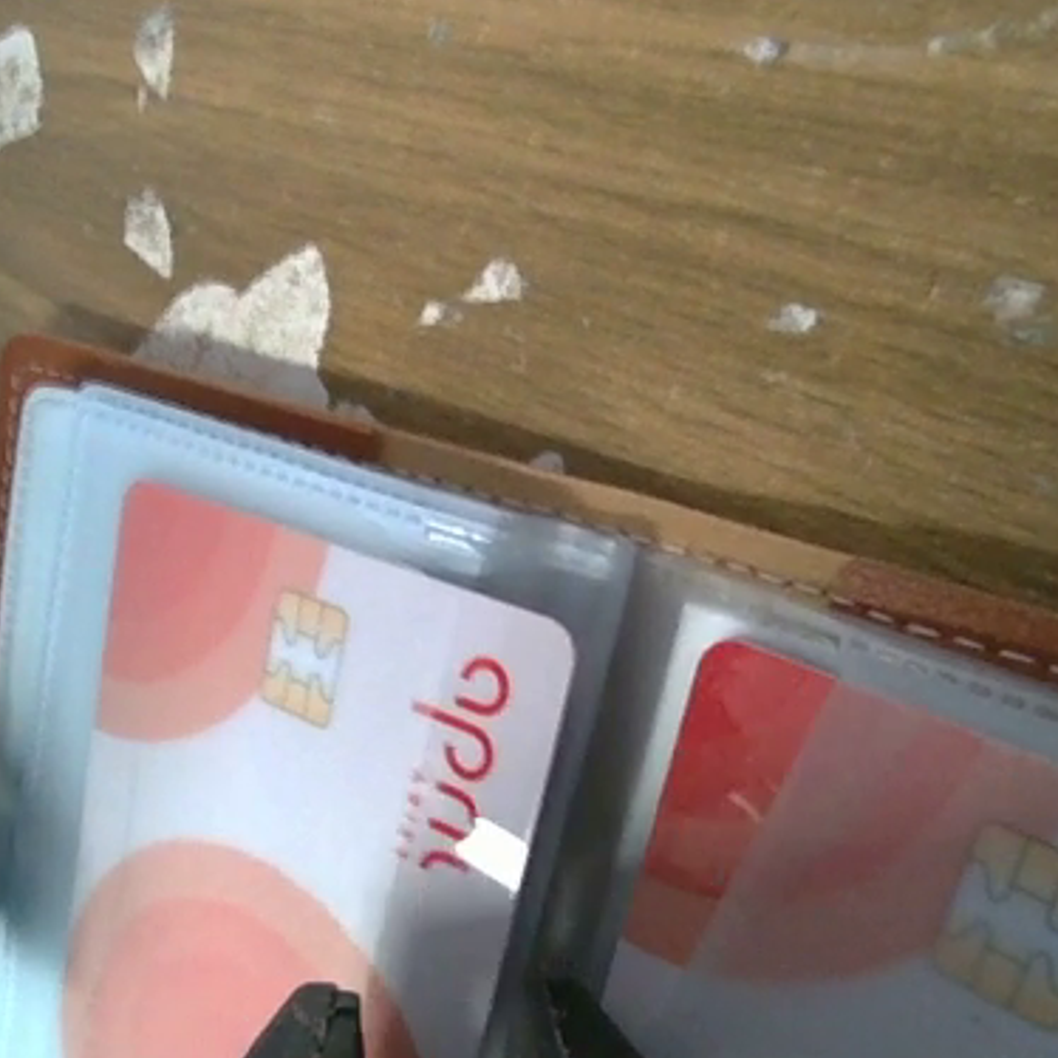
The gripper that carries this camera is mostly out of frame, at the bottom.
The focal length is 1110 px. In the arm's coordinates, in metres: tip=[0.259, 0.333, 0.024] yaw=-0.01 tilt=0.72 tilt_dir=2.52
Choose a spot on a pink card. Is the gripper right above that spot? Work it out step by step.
Pink card: at (321, 708)
Where the gripper would land: (440, 1044)
Error right in the image: about -0.012 m
Error up in the image: about 0.028 m
Image right, in the arm's axes = (cos(yaw), sin(yaw)) = (cos(-0.01), sin(-0.01)) = (1.000, -0.010)
Image up, in the arm's axes = (-sin(yaw), cos(yaw)) = (0.010, 1.000)
Move = error right * image right + error up * image up = -0.012 * (1.000, -0.010) + 0.028 * (0.010, 1.000) = (-0.012, 0.028) m
Goal = tip + move = (0.259, 0.333) + (-0.012, 0.028) = (0.247, 0.361) m
Distance to move = sqrt((-0.012)^2 + 0.028^2) = 0.030 m
Lined up (within 0.02 m)? 0.030 >= 0.02, so no
